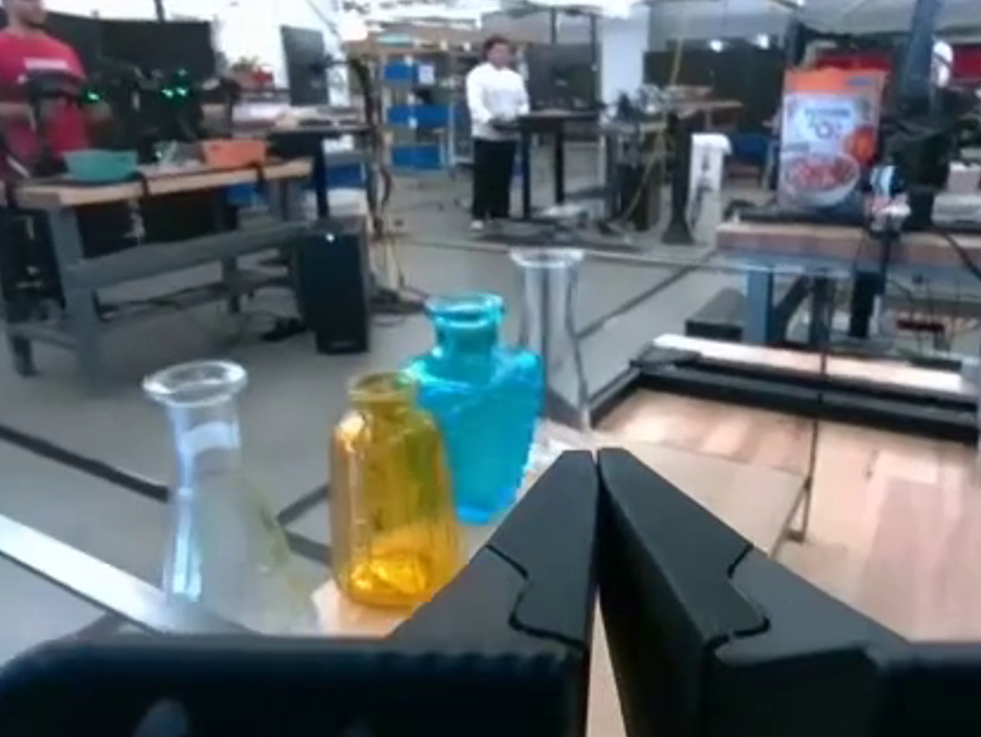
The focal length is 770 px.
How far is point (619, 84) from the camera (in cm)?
517.9
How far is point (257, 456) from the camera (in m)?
2.58
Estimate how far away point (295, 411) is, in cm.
293.4
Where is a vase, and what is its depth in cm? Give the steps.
Pixel: (396, 539)
Endpoints: (386, 373), (400, 607)
Apparent span = √((400 − 386)² + (607 − 373)²) = 234 px
Physical span ≈ 11.4 cm
Depth = focal length × physical span / apparent span = 770 × 11.4 / 234 = 37.5 cm
